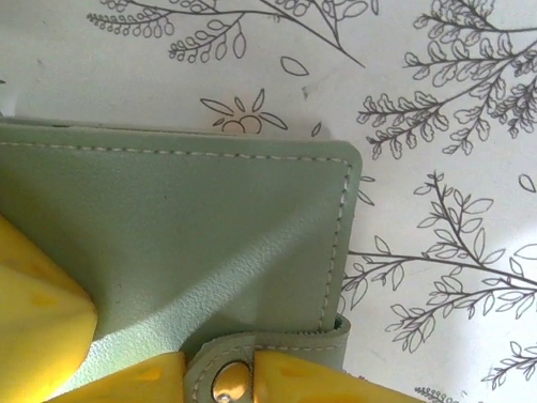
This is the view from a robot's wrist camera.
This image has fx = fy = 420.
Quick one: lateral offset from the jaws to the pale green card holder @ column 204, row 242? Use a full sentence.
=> The TCP must translate sideways to align with the pale green card holder, by 3 mm to the left.
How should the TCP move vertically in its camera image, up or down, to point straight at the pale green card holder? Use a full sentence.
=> In image space, the end effector points at the pale green card holder after moving up.
